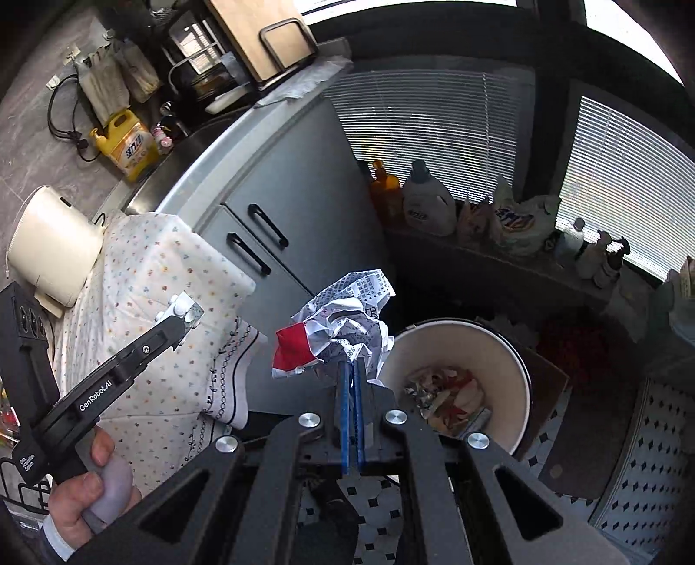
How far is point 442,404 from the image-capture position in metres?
0.495

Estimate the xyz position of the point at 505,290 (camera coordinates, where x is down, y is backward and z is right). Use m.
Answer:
(-0.028, -0.801, 0.541)

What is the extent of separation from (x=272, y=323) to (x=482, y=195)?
66.7 cm

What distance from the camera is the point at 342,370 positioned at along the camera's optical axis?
4.05 inches

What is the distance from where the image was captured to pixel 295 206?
0.502m

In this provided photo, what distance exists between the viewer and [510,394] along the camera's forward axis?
0.325 meters

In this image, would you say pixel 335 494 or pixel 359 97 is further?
pixel 335 494

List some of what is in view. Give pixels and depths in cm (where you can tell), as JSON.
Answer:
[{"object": "grey cabinet", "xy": [278, 183], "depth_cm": 44.4}, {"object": "crumpled printed paper wrapper", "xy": [343, 322], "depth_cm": 11.9}, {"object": "flower-print cloth", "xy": [174, 278], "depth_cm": 31.3}, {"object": "low ledge", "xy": [499, 257], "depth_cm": 68.3}, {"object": "round white bin", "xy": [518, 383], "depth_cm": 29.4}, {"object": "yellow jug", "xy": [130, 146]}]

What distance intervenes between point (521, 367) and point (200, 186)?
1.638ft

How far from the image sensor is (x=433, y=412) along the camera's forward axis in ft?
1.621

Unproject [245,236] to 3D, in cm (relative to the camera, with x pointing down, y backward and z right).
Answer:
(-10.6, -42.7, -17.6)

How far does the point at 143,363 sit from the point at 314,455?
0.460 ft

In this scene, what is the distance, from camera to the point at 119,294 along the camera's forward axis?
0.266m

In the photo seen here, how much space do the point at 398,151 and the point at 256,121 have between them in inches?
18.30

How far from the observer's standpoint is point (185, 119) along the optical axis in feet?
1.663

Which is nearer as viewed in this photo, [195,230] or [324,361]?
[324,361]

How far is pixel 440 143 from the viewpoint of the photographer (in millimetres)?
592

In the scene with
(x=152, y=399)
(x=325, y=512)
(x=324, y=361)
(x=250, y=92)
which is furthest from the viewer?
(x=325, y=512)
